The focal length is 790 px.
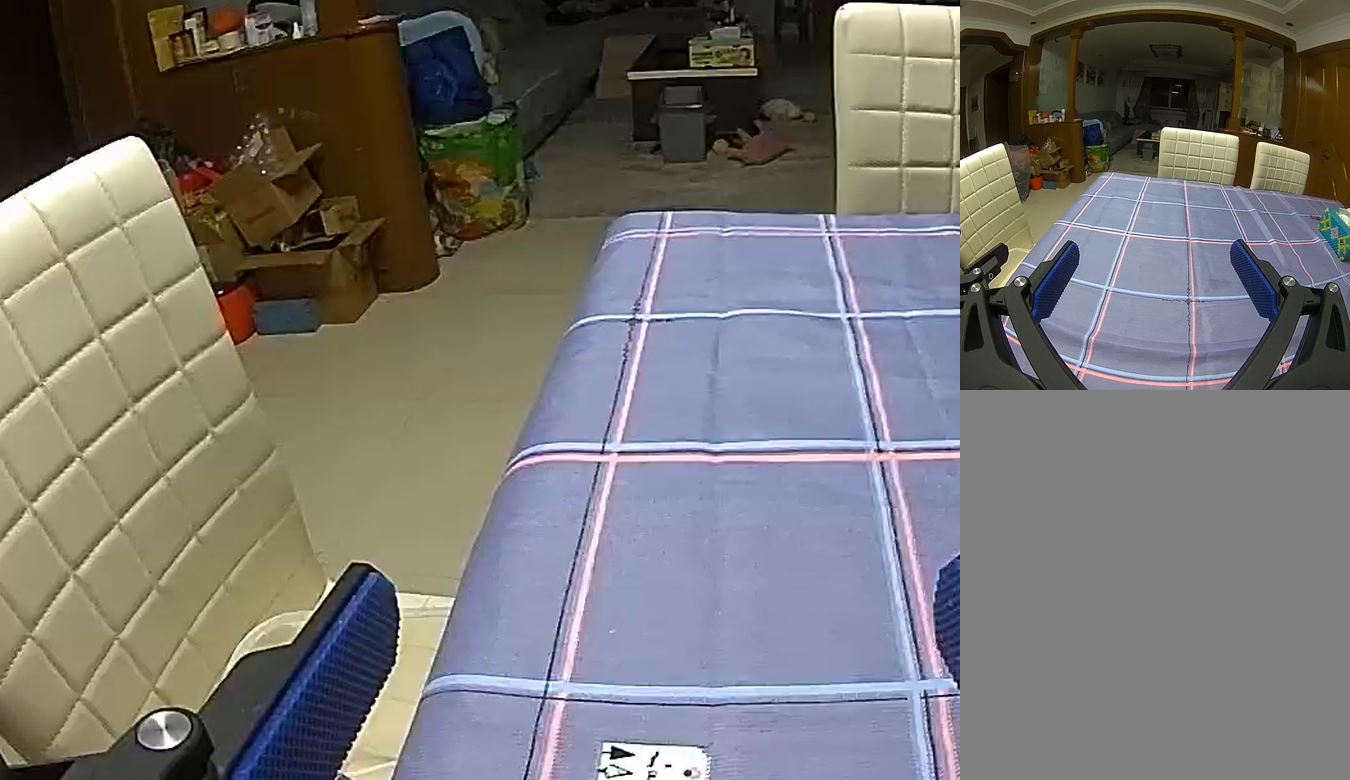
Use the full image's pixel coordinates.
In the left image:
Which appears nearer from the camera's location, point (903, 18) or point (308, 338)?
point (903, 18)

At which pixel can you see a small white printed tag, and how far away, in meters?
(651,773), 0.282 meters

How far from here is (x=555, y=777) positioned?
0.952 ft

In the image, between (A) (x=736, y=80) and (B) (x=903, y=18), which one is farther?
(A) (x=736, y=80)

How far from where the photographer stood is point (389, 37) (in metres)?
2.27

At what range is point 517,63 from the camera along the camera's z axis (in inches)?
161.13

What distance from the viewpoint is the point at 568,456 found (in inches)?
18.43

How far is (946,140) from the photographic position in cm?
75.0

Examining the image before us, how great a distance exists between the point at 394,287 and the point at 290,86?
0.76m

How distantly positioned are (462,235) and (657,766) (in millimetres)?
2700

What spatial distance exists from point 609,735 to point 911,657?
137 mm

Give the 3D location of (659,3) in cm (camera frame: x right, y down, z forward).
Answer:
(116.6, -274.9, 501.0)

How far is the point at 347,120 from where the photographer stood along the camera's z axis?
2353mm

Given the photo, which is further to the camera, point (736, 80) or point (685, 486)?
point (736, 80)

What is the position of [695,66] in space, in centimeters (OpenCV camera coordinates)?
(92.4, -146.0, 322.7)

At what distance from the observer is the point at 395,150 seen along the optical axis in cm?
242.6

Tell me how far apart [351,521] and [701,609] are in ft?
4.64

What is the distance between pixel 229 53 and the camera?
2.36 m
